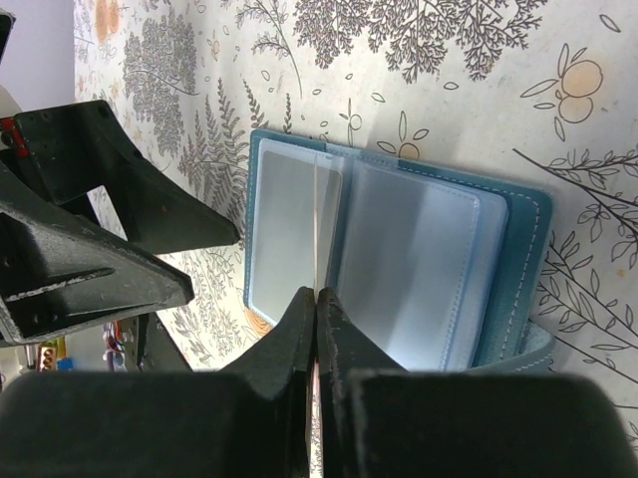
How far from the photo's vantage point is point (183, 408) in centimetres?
3.2

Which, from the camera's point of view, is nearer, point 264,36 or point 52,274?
point 52,274

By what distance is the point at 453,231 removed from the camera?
0.14 metres

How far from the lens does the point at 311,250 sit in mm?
198

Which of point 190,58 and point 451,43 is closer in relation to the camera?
point 451,43

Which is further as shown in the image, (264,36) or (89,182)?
(89,182)

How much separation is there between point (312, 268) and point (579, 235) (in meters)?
0.11

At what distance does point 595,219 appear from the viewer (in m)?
0.12

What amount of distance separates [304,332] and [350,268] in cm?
8.3

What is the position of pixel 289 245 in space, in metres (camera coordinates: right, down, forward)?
(-0.014, 0.003, 0.209)

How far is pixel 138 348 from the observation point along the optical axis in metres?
0.43

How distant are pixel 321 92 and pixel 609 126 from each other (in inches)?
4.66

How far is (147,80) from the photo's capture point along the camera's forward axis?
1.163ft

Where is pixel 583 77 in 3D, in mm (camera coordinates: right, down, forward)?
(72, -44, 116)

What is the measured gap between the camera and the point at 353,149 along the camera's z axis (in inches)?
7.13

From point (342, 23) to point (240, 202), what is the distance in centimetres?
11.9

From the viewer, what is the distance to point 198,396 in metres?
0.03

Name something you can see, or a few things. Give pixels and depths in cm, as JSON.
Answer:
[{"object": "card", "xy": [317, 229], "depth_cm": 19.4}]
